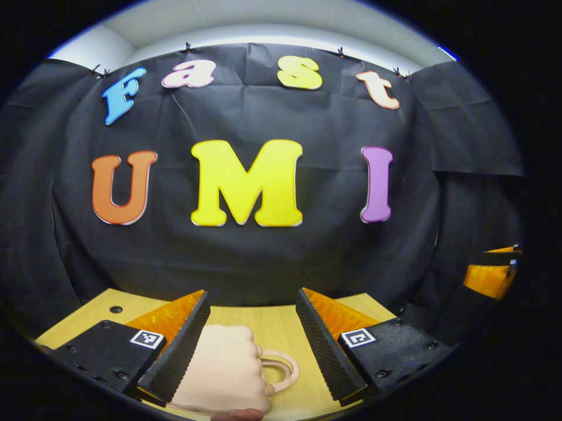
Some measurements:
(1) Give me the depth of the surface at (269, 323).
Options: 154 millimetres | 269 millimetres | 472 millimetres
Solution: 472 millimetres
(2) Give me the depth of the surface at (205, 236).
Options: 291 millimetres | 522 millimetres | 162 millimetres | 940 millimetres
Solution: 522 millimetres
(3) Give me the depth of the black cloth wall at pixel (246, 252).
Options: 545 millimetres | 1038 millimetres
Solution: 545 millimetres
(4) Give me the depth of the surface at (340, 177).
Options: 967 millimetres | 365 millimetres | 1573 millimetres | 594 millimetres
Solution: 594 millimetres
